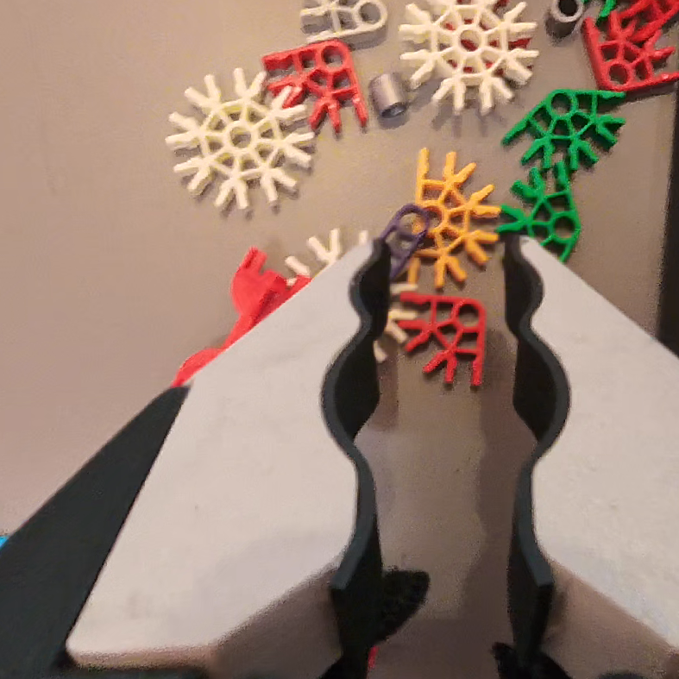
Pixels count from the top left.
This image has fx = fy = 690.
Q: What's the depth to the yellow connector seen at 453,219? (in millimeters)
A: 192 mm.
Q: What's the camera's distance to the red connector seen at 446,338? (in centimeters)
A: 19.1 cm.
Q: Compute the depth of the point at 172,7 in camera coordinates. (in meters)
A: 0.200 m.
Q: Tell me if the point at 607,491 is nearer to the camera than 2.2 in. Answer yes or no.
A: No.
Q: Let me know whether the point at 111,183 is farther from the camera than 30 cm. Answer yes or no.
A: No.
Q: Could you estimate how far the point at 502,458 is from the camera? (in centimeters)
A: 18.9 cm.
